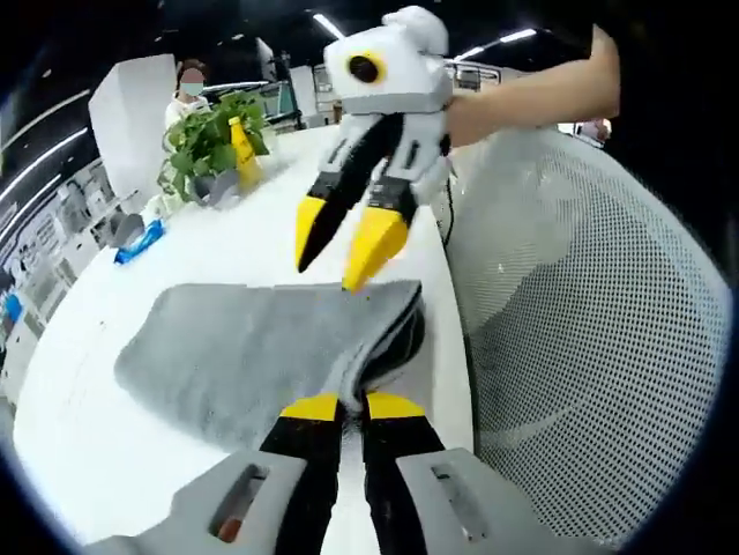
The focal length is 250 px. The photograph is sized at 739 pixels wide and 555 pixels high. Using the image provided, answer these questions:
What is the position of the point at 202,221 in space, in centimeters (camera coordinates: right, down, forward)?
(-37.7, -14.2, 48.4)

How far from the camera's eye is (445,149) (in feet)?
0.454

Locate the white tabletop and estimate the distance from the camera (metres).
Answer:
[219,249], 0.375 metres

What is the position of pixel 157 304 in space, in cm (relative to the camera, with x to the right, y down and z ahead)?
(-28.7, 3.4, 25.6)

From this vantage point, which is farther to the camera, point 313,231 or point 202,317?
point 202,317

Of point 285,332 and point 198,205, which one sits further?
point 198,205

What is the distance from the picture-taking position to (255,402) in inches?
6.71

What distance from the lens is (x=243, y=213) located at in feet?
1.549

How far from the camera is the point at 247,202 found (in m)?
0.516

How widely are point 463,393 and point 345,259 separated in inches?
8.38

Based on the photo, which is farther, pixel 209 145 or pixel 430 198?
pixel 209 145

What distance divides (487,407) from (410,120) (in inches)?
9.02

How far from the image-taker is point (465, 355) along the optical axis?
0.708ft

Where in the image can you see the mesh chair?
(577, 335)

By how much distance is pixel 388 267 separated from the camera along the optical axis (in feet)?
0.971

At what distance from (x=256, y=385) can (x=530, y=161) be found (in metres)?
0.336

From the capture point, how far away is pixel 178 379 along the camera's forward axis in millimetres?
182

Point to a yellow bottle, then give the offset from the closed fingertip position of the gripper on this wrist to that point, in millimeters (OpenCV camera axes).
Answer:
[243,150], offset (-308, -393, 402)

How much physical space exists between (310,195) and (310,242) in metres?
0.033

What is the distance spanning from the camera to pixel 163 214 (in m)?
0.546
